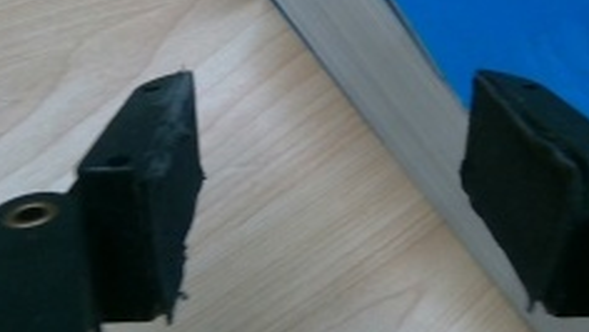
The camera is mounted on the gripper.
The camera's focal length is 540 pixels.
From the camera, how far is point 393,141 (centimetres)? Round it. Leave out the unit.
19
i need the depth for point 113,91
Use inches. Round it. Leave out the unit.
7
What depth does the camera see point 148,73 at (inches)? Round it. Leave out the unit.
7
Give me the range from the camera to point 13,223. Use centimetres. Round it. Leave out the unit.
7
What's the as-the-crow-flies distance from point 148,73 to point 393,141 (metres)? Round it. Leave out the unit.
0.09
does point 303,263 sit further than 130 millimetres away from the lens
yes
